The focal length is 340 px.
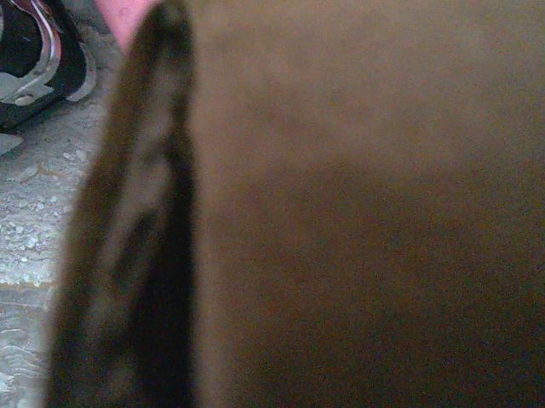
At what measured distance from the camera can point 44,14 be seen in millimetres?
104

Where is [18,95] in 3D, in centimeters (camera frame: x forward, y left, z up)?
(10.5, 8.2, 3.5)

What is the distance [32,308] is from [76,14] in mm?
128

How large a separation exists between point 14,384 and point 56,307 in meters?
0.044

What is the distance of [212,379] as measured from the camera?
0.197ft

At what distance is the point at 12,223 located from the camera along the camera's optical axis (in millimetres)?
145

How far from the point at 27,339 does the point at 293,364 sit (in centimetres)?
14.8

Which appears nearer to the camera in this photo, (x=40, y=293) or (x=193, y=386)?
(x=193, y=386)

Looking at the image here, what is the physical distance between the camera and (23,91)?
4.11 inches

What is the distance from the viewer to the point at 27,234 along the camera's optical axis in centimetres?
14.5

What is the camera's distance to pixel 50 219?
0.144 meters

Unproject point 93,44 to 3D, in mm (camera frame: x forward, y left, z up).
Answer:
(136, 75, 66)

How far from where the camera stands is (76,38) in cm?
11.8

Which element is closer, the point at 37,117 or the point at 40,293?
the point at 37,117

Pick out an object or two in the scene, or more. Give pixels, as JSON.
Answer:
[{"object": "paper box", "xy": [366, 204]}]

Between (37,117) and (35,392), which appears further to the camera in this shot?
(35,392)

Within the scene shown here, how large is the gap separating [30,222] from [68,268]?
0.028m

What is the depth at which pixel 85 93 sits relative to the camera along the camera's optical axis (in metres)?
0.127
